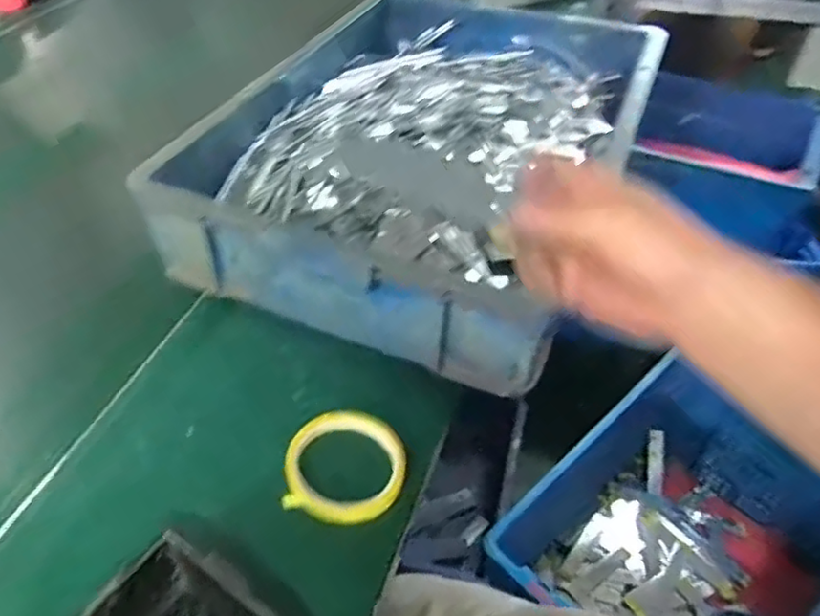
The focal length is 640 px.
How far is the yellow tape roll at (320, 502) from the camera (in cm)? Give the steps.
Opposite edges: (282, 466), (407, 466)
True size: about 10.0 cm
Apparent size = 407 - 282 = 125 px
Distance = focal length * true size / apparent size = 640 * 10.0 / 125 = 51.2 cm
